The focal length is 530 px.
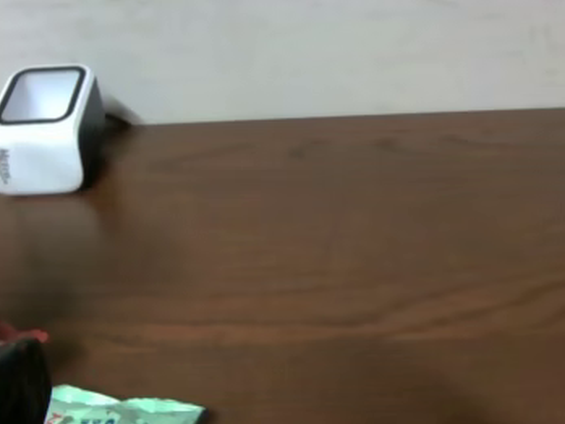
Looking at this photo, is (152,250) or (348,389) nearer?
(348,389)

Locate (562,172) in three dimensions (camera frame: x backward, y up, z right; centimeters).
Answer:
(-46.4, 3.6, 25.6)

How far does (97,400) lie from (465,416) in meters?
0.183

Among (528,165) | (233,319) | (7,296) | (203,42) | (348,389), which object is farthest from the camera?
(203,42)

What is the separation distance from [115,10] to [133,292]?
32.2 cm

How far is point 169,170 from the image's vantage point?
51.3cm

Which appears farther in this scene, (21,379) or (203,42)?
(203,42)

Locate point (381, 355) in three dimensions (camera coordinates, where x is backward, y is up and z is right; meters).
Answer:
(-0.305, -0.083, 0.058)

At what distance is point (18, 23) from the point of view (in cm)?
55.0

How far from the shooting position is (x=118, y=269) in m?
0.388

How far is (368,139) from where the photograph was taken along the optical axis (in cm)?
54.1

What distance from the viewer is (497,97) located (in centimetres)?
58.3

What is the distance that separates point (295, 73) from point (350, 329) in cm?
33.8

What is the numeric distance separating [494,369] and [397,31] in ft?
1.245

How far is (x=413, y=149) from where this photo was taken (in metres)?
0.518

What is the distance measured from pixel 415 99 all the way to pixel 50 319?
431 millimetres

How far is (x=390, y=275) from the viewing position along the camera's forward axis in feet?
1.187

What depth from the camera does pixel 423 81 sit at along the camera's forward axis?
1.887 feet

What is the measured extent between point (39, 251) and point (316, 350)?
0.778 feet

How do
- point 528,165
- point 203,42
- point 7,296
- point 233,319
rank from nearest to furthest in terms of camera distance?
point 233,319 < point 7,296 < point 528,165 < point 203,42

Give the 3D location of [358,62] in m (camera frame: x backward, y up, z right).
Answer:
(-0.564, 0.164, 0.084)

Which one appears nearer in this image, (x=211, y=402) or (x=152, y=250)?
(x=211, y=402)

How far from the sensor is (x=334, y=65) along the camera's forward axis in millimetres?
567
